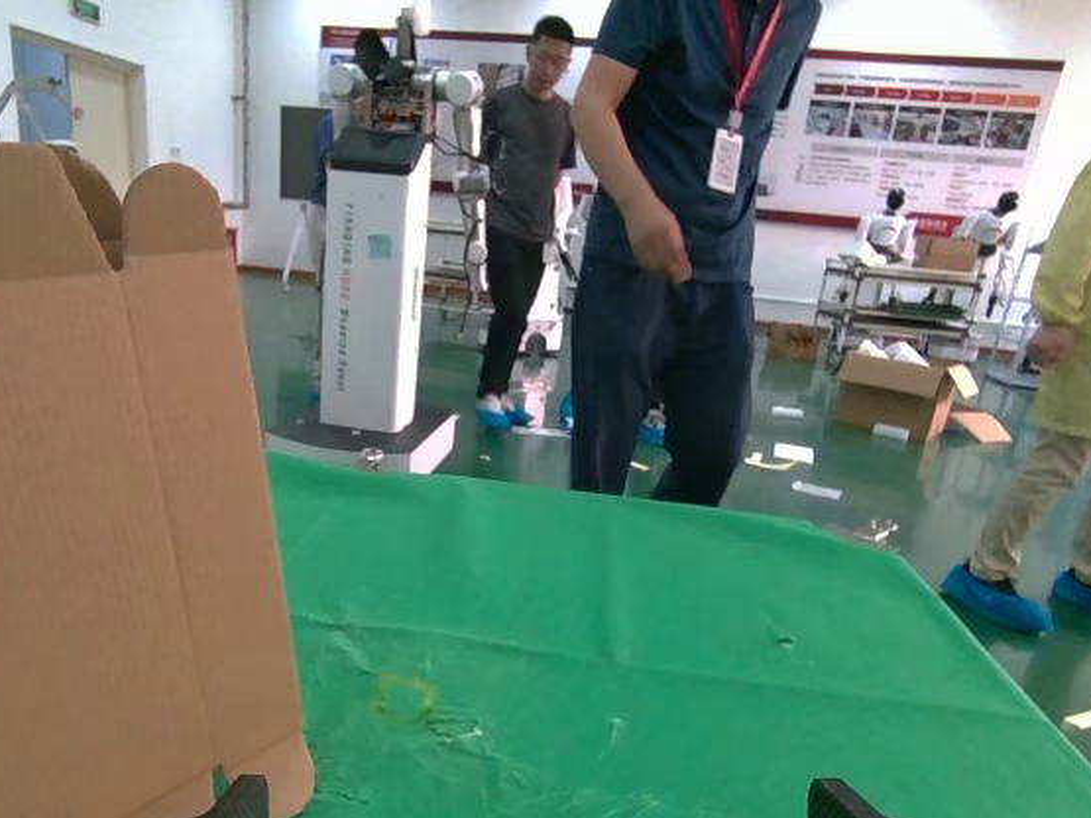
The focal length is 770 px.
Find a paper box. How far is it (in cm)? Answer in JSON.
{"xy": [897, 394], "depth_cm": 382.2}
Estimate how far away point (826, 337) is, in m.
5.22
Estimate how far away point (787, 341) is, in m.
5.28
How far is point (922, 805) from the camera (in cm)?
41.7
